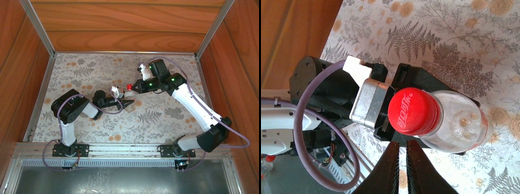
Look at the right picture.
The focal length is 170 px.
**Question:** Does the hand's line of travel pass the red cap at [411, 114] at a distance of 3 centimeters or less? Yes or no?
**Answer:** Yes.

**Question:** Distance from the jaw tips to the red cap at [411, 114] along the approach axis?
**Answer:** Approximately 1.3 centimeters.

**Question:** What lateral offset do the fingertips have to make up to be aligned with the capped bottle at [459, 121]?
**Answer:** 5.0 centimeters right.

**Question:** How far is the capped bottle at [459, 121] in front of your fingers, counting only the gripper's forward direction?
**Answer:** Approximately 4.7 centimeters.

